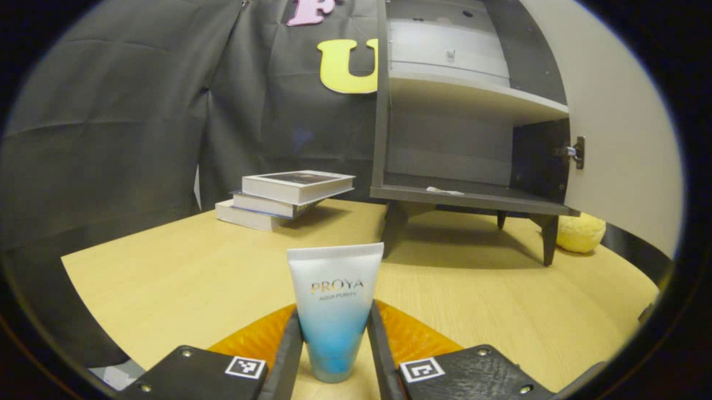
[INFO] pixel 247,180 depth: 0.515m
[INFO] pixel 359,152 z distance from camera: 0.907m
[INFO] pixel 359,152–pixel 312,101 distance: 0.326m
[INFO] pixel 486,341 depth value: 0.198m
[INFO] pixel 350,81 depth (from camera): 0.848m
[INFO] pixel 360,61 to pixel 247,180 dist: 0.772m
